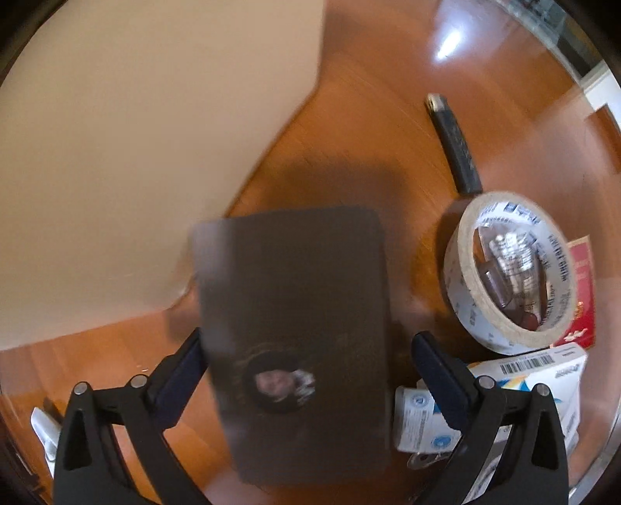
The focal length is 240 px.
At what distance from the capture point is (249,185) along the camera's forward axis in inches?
6.03

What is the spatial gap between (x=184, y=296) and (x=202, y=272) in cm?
6.0

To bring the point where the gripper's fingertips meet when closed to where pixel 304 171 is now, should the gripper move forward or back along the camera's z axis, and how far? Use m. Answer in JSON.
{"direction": "forward", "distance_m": 0.025}

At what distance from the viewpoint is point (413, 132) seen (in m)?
0.159

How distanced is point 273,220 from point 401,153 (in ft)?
0.390

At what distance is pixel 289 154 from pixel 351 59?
0.134 metres

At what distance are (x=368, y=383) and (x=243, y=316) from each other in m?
0.065

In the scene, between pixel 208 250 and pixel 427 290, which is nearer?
pixel 208 250

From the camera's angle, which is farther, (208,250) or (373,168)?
(373,168)

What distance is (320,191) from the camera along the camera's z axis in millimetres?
153

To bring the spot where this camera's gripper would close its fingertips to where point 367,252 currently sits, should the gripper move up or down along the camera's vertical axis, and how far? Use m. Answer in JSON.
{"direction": "up", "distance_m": 0.039}

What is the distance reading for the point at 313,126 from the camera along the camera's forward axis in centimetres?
15.9

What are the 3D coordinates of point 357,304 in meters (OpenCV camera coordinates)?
(0.022, 0.019, 0.101)

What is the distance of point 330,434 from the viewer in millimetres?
94

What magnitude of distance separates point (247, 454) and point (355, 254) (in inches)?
4.72

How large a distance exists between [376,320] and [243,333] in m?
0.060

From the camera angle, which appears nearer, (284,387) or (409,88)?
(284,387)

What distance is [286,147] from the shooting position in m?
0.157

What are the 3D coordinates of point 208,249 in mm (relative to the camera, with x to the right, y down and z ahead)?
(-47, -6, 107)

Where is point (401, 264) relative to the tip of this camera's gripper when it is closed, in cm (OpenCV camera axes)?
(6.1, -3.3, 1.7)

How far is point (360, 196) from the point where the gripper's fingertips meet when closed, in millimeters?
89

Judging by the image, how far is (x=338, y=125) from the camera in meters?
0.160

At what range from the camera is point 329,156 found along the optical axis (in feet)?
0.514

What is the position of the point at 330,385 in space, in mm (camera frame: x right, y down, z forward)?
(10, 56, 98)

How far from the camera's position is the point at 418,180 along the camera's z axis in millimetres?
155
